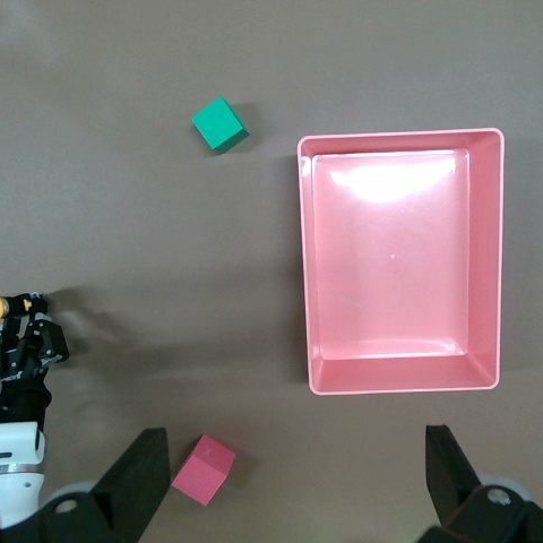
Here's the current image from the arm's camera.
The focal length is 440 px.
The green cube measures 5 cm across.
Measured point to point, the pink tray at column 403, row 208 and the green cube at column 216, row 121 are 28 cm apart.
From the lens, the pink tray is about 62 cm away.
